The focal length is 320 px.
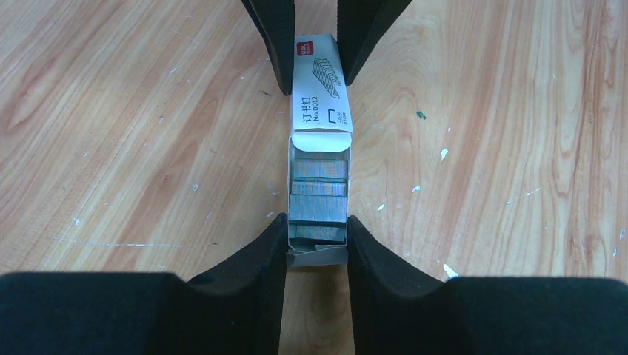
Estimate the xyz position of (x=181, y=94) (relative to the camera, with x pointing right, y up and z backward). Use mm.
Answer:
(-77, 48, -178)

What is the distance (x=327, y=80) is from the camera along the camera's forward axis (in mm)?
154

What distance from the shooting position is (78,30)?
192 millimetres

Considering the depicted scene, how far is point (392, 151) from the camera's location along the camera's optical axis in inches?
6.68

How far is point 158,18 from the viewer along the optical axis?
0.646 ft

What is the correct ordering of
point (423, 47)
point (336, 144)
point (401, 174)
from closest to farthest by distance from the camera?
point (336, 144)
point (401, 174)
point (423, 47)

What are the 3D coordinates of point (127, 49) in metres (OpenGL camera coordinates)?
(-0.115, 0.078, -0.188)

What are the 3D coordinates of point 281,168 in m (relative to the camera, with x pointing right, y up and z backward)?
(-0.019, 0.006, -0.164)

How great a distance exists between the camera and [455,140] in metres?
0.173

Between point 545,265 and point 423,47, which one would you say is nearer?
point 545,265

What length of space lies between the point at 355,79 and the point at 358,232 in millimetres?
103

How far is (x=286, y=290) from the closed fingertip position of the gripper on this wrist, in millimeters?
34

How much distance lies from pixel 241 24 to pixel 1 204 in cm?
15.8

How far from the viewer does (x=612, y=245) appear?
0.155 m

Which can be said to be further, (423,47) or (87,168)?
(423,47)

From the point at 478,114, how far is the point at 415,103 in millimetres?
36

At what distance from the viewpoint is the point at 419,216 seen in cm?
15.8

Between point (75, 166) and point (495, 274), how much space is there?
216 mm

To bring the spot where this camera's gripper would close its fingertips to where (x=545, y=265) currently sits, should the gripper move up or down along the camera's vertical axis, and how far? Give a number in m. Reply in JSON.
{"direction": "down", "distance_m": 0.022}

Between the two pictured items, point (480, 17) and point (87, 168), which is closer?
point (87, 168)

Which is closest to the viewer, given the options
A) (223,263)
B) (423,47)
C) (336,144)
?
(223,263)

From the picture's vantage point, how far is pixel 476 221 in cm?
15.8

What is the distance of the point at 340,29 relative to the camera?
0.160 meters

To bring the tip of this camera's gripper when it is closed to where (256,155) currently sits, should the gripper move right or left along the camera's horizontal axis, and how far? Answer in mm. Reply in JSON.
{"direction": "left", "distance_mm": 32}

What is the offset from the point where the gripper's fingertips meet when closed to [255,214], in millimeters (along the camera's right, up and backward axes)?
(-31, 2, -6)

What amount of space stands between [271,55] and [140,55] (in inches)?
3.87

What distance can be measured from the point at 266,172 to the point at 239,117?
3.6cm
